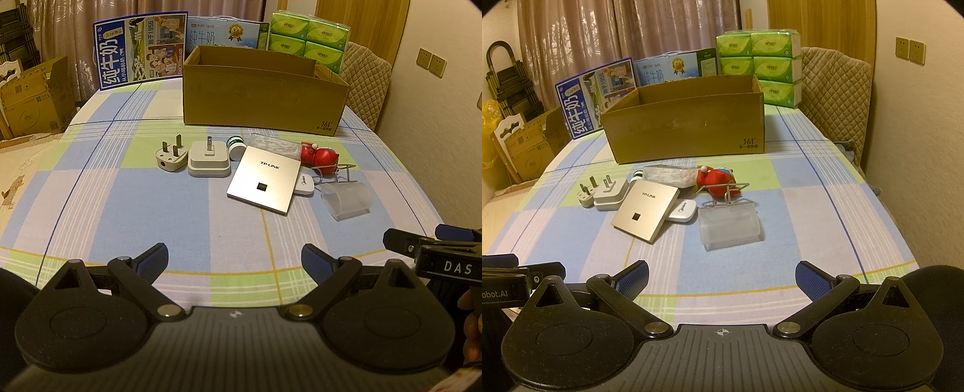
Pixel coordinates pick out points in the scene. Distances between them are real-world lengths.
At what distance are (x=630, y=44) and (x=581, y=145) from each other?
112.5cm

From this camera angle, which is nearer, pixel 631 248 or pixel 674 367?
pixel 674 367

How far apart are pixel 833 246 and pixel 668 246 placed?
0.21 metres

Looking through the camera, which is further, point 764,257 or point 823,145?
point 823,145

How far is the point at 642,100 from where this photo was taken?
559 mm

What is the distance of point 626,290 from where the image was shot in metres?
0.10

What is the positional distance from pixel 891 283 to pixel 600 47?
76.38 inches

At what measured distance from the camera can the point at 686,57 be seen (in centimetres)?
56.2

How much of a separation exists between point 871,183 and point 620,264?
3.608 ft

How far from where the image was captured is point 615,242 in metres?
0.30

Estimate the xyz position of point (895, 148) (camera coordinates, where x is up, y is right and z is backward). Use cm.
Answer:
(24.5, 71.2, -69.9)

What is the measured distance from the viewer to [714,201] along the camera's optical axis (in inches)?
13.55

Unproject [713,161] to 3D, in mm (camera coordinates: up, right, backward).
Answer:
(92, -17, -437)

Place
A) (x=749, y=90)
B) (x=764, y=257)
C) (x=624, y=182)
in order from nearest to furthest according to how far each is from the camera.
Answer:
(x=764, y=257) → (x=624, y=182) → (x=749, y=90)

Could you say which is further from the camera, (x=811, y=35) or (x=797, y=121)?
(x=811, y=35)

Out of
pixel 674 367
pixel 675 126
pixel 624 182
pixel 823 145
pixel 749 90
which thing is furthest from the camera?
pixel 749 90

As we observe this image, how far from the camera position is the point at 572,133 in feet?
2.09

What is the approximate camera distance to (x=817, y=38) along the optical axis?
0.64 m

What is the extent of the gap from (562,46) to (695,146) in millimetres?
1798

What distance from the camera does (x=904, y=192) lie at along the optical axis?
2.255 feet

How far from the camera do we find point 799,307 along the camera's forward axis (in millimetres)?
208

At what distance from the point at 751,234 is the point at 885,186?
891 millimetres

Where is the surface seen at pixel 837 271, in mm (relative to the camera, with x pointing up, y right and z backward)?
(-72, 135, -231)
